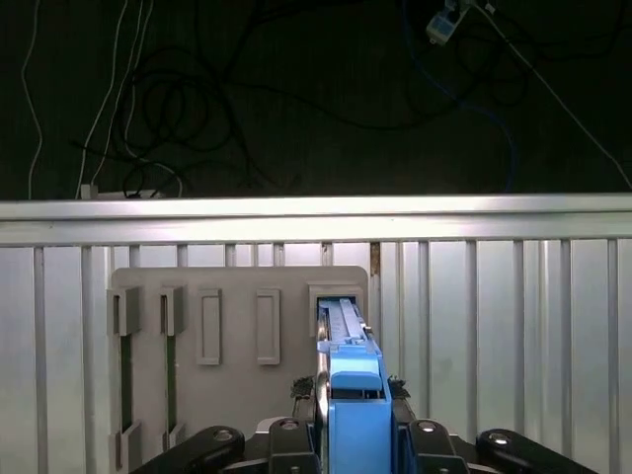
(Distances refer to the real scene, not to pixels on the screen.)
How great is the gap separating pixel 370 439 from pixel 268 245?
0.212 metres

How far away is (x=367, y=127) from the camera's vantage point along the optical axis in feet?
3.801

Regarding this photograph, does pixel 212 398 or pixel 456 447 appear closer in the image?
pixel 456 447

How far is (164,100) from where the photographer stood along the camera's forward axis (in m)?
1.159

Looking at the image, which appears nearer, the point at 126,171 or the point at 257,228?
the point at 257,228

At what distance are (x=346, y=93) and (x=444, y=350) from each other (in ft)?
3.230

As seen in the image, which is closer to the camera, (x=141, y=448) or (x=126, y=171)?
(x=141, y=448)

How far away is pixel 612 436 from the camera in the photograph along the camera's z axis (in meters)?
0.326

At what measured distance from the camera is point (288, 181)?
1.158 meters

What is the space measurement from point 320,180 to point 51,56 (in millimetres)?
897

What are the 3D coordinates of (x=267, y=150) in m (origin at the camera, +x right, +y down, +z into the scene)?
(-0.144, -0.270, 1.156)

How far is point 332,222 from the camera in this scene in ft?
1.063

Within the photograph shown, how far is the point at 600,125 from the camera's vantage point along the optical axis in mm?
1173

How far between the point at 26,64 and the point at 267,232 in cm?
130.4

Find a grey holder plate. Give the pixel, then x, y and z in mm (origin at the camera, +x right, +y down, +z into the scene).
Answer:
(236,346), at (-64, 84, 312)

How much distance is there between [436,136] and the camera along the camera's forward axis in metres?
1.164

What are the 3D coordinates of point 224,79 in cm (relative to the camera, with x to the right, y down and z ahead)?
(-27.1, -48.1, 115.3)

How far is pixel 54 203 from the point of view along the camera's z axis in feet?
1.052

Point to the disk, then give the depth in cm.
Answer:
(353, 416), 13.0 cm
